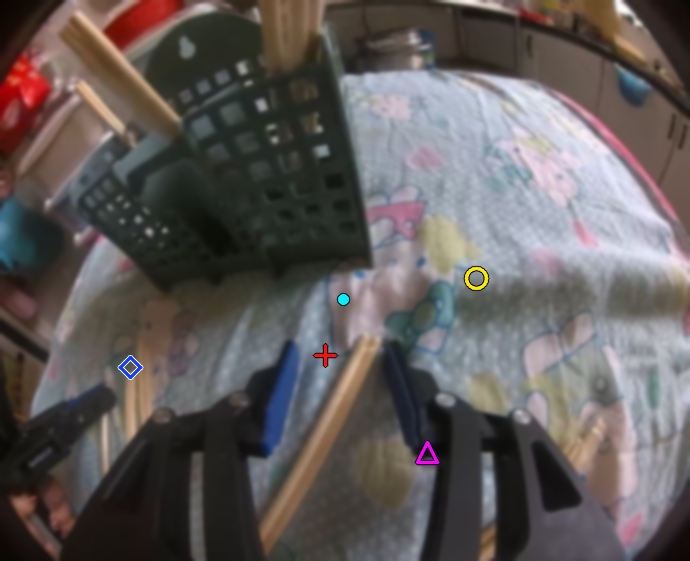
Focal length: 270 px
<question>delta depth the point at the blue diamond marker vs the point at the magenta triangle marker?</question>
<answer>7.9cm.</answer>
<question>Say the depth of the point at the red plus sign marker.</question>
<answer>12.2cm.</answer>
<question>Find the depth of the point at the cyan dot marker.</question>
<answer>13.4cm.</answer>
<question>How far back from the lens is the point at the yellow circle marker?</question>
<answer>11.7cm.</answer>
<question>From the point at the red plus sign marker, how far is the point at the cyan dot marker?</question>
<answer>3.0cm.</answer>
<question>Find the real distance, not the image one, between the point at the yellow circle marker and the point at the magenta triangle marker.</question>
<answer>8.5cm.</answer>
